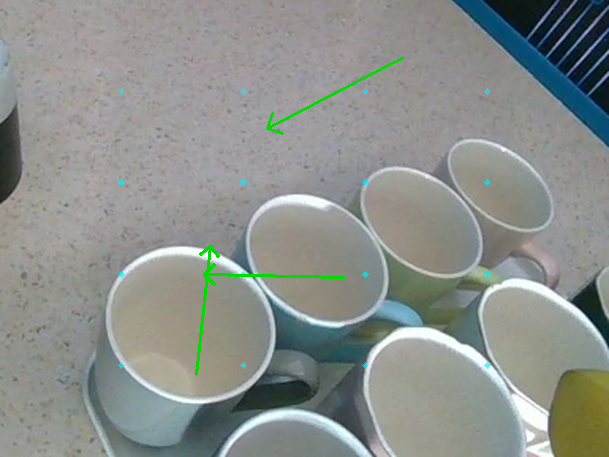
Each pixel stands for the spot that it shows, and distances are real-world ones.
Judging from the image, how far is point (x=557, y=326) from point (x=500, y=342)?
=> about 3.7 cm
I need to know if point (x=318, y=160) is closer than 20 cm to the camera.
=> no
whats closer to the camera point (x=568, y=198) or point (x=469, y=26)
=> point (x=568, y=198)
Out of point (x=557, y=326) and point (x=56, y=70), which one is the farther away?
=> point (x=56, y=70)
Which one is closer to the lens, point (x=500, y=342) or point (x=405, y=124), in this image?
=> point (x=500, y=342)
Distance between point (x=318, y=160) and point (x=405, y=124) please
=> about 12.6 cm
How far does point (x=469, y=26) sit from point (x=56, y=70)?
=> about 53.5 cm
